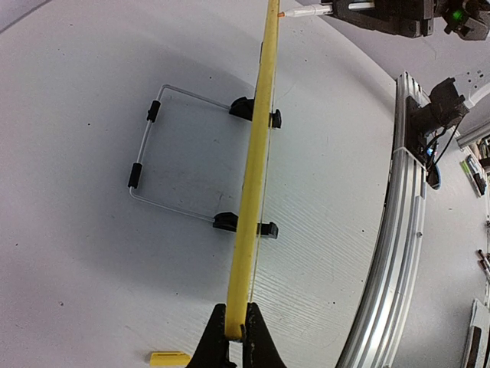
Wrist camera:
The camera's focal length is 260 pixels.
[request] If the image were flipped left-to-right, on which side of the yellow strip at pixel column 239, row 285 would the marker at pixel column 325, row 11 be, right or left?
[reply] left
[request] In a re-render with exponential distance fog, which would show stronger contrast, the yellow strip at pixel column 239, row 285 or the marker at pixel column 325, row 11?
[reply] the yellow strip
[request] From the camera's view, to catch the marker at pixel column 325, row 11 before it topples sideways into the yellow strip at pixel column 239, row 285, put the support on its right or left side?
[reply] left
